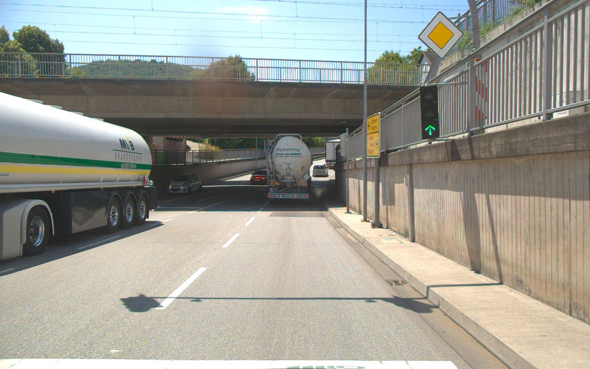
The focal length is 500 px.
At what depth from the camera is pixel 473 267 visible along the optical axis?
27.0ft

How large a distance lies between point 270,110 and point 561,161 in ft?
83.1

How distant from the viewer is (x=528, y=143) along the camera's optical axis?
593 cm

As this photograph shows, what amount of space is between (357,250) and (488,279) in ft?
15.0

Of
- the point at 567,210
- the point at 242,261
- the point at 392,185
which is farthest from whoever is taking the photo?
the point at 392,185

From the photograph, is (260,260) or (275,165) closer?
(260,260)

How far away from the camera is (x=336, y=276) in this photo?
8469 millimetres

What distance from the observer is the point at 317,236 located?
14.8 meters

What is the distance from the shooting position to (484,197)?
769 cm

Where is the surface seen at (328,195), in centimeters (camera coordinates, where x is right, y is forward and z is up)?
(208, 3543, -97)

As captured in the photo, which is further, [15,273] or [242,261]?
[242,261]

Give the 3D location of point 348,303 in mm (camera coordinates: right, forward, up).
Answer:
(654, 6683, -1559)

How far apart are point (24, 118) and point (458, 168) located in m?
8.58

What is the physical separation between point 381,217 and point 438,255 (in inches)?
264

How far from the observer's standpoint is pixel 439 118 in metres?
8.68

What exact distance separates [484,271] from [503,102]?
8.51 ft

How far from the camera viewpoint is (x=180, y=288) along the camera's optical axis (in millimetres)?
7359

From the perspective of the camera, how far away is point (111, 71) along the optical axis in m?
25.8

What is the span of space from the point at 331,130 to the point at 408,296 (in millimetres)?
34993

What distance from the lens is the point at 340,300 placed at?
22.0ft

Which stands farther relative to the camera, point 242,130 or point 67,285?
point 242,130

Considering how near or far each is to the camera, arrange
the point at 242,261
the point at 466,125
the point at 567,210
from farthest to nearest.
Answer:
1. the point at 242,261
2. the point at 466,125
3. the point at 567,210

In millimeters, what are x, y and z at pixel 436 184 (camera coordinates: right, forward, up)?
(2782, 10093, -61)
